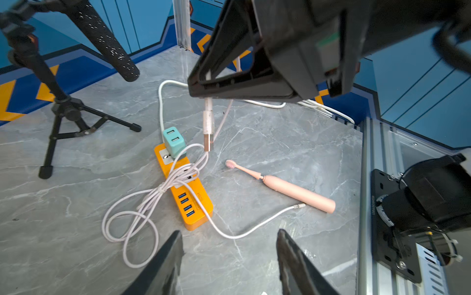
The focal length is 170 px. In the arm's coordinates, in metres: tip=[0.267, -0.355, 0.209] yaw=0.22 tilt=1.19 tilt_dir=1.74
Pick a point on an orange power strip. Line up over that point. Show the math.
Orange power strip: pixel (193, 216)
Where the gripper would land: (212, 274)
Offset right in the image ~ -0.036 m
Offset up in the image ~ 0.065 m
Image right, in the arm's axes = (cos(yaw), sin(yaw)) = (cos(0.22), sin(0.22)) = (0.976, 0.218)
Image up, in the arm's axes = (-sin(yaw), cos(yaw)) = (-0.218, 0.976)
Move = offset right * image right + offset up * image up = -0.036 * (0.976, 0.218) + 0.065 * (-0.218, 0.976) = (-0.049, 0.056) m
New position = tip + move = (0.267, -0.355) + (-0.049, 0.056) = (0.218, -0.299) m
Length of the move = sqrt((-0.049)**2 + 0.056**2) = 0.074 m
Lined up already (within 0.02 m)? 0.074 >= 0.02, so no
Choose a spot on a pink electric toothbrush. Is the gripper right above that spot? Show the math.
Pink electric toothbrush: pixel (309, 198)
Where the gripper would land: (212, 274)
Offset right in the image ~ 0.175 m
Offset up in the image ~ 0.109 m
Image right, in the arm's axes = (cos(yaw), sin(yaw)) = (cos(0.22), sin(0.22)) = (0.976, 0.218)
Image up, in the arm's axes = (-sin(yaw), cos(yaw)) = (-0.218, 0.976)
Move = offset right * image right + offset up * image up = 0.175 * (0.976, 0.218) + 0.109 * (-0.218, 0.976) = (0.147, 0.145) m
New position = tip + move = (0.267, -0.355) + (0.147, 0.145) = (0.414, -0.210) m
Length of the move = sqrt(0.147**2 + 0.145**2) = 0.206 m
Lined up (within 0.02 m)? 0.206 >= 0.02, so no
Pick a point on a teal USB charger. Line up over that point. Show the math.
Teal USB charger: pixel (174, 140)
Where the gripper would land: (212, 274)
Offset right in the image ~ -0.080 m
Offset up in the image ~ 0.163 m
Image right, in the arm's axes = (cos(yaw), sin(yaw)) = (cos(0.22), sin(0.22)) = (0.976, 0.218)
Image up, in the arm's axes = (-sin(yaw), cos(yaw)) = (-0.218, 0.976)
Move = offset right * image right + offset up * image up = -0.080 * (0.976, 0.218) + 0.163 * (-0.218, 0.976) = (-0.114, 0.142) m
New position = tip + move = (0.267, -0.355) + (-0.114, 0.142) = (0.153, -0.213) m
Length of the move = sqrt((-0.114)**2 + 0.142**2) = 0.182 m
Lined up already (within 0.02 m)? 0.182 >= 0.02, so no
